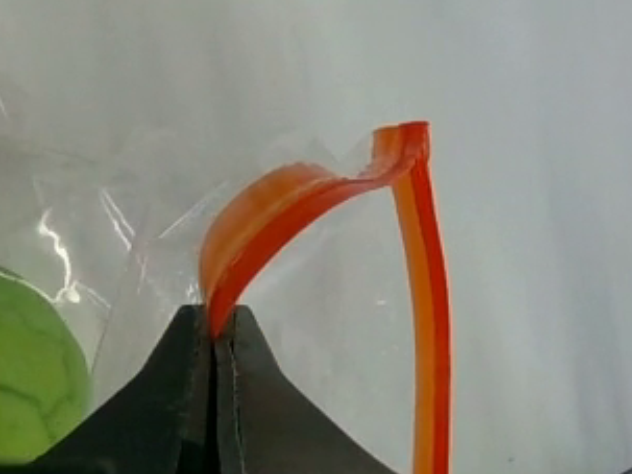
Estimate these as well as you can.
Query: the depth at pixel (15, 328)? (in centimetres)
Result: 20.6
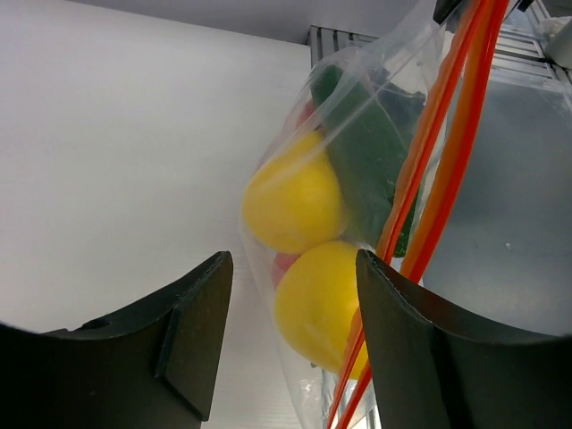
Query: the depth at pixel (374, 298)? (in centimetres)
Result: 11.5
